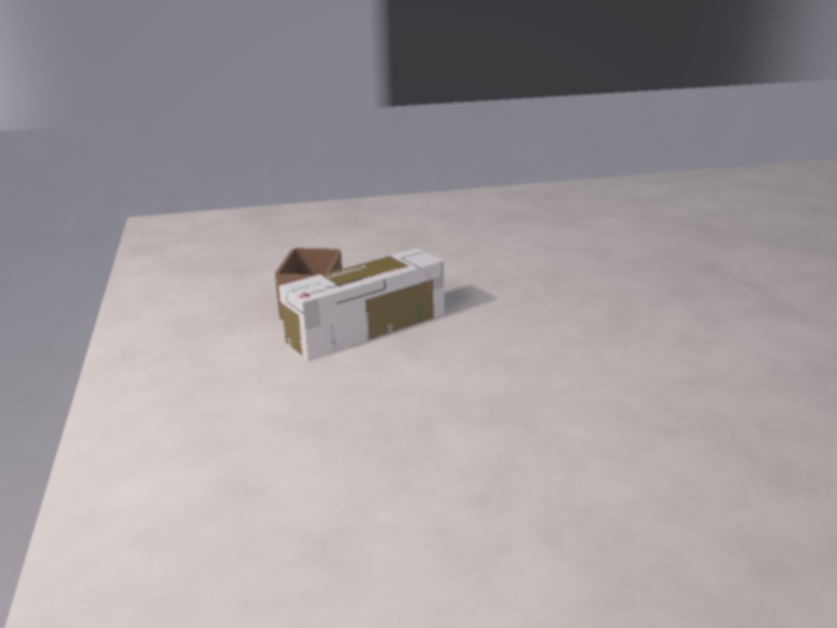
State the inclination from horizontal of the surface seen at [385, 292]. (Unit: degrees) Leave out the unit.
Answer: 90
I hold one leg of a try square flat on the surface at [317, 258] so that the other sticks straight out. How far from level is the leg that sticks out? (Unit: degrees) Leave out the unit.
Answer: 0
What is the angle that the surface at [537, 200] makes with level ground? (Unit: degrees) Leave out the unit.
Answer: 0
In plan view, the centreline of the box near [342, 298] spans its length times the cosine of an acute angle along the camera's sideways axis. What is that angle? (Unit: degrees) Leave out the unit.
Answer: 36
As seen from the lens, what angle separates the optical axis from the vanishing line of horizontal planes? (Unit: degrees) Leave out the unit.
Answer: 26
